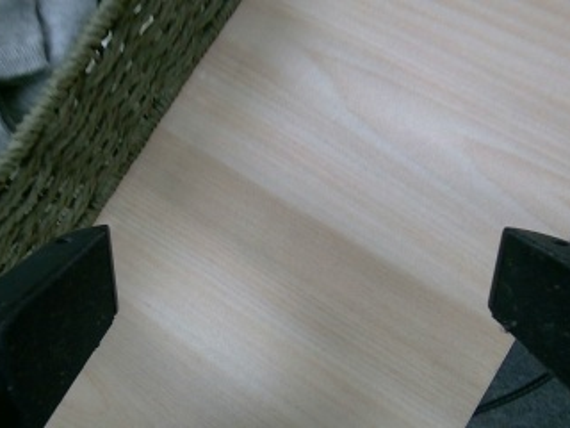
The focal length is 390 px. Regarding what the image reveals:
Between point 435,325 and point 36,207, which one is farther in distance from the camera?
point 435,325

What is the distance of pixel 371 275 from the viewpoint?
0.176 m

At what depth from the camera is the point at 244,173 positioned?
0.186m

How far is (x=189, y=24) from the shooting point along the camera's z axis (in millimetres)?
168

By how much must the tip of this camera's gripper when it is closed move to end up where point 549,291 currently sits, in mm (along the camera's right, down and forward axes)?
(47, 8, -36)

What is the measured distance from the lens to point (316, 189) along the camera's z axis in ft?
0.598

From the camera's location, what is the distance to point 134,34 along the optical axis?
0.463 feet

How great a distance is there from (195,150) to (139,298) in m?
0.077

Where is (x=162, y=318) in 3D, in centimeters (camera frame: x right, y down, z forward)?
(-5.8, 5.0, 18.1)

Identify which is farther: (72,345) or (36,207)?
(36,207)

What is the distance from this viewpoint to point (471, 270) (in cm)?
17.2

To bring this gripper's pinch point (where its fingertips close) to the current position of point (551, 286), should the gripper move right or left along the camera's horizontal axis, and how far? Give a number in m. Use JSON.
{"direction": "right", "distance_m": 0.047}

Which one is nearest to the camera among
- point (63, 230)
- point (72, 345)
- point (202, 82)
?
point (72, 345)

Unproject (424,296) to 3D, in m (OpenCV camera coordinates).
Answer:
(0.061, 0.036, 0.172)

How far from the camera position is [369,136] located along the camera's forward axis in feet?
0.601

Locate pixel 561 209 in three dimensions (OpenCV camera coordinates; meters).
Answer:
(0.120, -0.002, 0.171)

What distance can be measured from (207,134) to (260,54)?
48 millimetres

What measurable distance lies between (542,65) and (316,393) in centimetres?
18.0

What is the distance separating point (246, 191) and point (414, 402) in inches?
4.66

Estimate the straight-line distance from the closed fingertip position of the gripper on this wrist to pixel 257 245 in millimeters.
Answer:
71

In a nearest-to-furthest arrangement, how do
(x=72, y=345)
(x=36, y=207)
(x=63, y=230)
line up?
(x=72, y=345) < (x=36, y=207) < (x=63, y=230)

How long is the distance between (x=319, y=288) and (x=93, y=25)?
13.4 centimetres

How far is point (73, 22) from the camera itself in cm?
16.5

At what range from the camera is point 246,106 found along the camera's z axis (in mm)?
190

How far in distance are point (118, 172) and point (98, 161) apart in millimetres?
20

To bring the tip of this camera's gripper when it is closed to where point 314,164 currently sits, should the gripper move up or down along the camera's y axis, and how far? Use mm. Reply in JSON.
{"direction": "up", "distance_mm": 30}

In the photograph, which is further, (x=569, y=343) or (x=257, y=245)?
(x=257, y=245)
